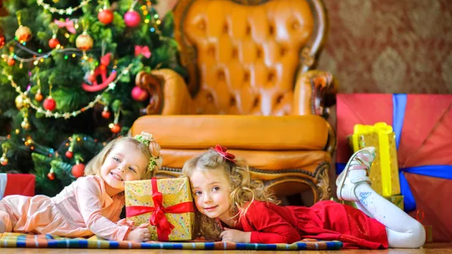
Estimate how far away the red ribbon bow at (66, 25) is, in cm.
316.4
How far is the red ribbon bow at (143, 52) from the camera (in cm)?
321.9
